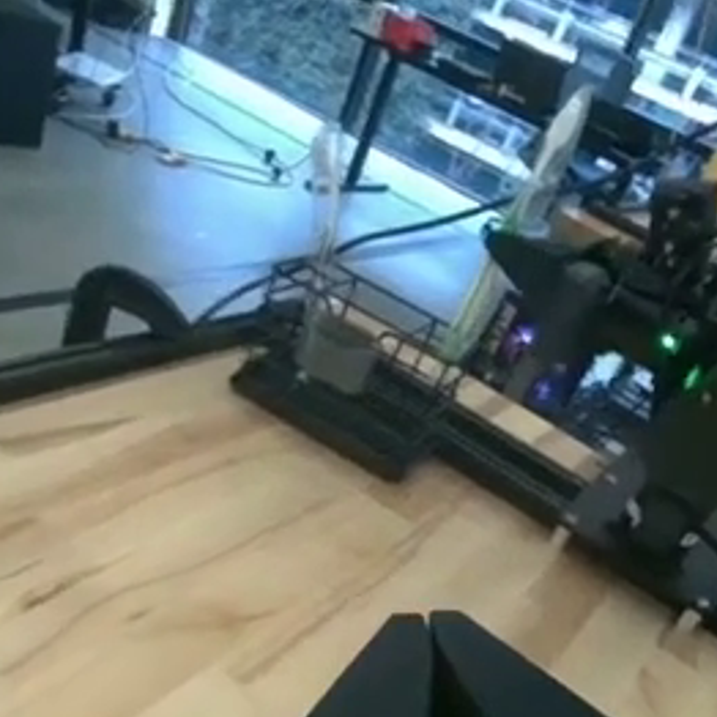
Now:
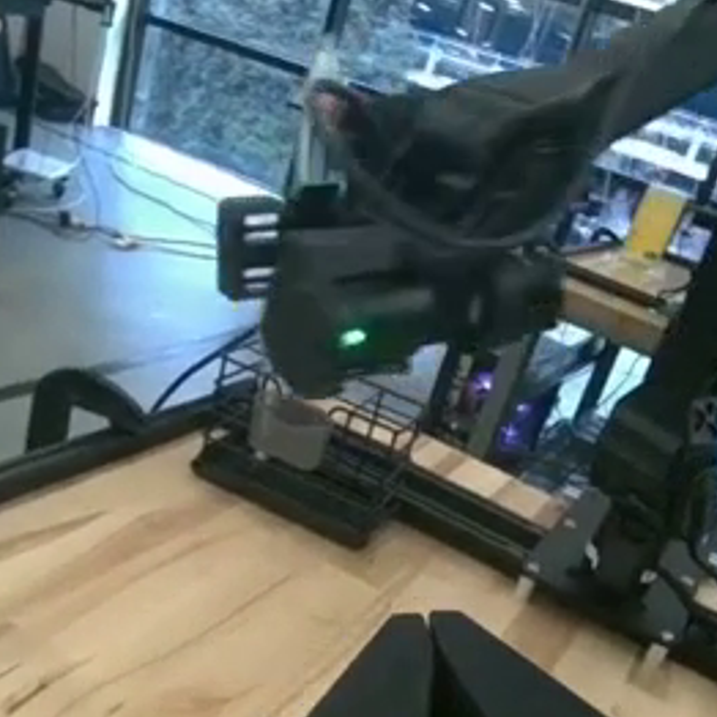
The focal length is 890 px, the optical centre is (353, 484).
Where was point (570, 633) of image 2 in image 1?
[602, 590]
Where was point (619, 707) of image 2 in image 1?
[647, 670]
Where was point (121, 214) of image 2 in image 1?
[170, 129]
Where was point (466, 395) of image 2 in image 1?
[505, 346]
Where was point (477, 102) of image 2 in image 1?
moved
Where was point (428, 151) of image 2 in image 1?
moved
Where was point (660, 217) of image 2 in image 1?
out of view
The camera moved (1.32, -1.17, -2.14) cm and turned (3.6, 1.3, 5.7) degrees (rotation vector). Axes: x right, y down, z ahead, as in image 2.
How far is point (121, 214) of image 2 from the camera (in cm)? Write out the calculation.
Same point in image 1: (170, 129)
Lens distortion: small
Corrected for the turn = (170, 129) rotated by (-3.6, -1.3, -5.7) degrees = (122, 211)
Parallax in y = 211 - 214 = -3 px, too small to triangulate
Estimated depth ~ 449.0 cm
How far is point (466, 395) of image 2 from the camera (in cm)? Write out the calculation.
Same point in image 1: (505, 346)
Lens distortion: small
Corrected for the turn = (505, 346) rotated by (-3.6, -1.3, -5.7) degrees = (472, 390)
Parallax in x = 472 - 466 = 6 px, too small to triangulate
Estimated depth ~ 263.5 cm
